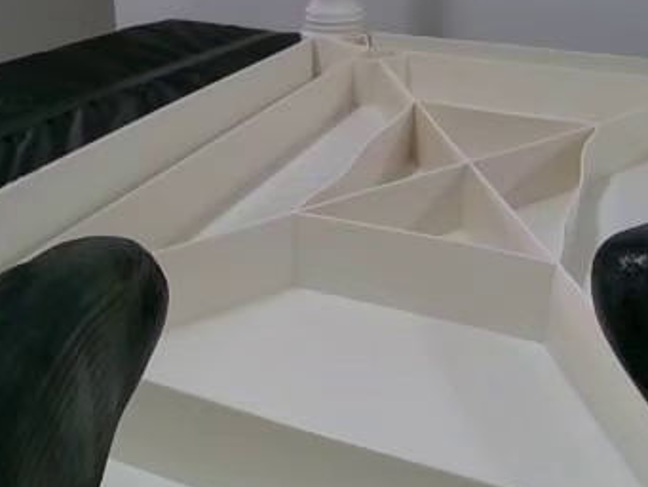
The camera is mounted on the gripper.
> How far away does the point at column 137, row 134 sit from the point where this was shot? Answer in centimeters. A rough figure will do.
35 cm
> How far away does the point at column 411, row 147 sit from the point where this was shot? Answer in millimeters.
404 mm
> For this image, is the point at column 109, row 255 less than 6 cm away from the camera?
nope
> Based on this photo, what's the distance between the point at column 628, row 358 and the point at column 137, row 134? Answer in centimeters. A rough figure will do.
28 cm
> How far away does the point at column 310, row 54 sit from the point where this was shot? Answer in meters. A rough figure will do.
0.55 m
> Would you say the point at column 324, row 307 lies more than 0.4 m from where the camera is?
nope
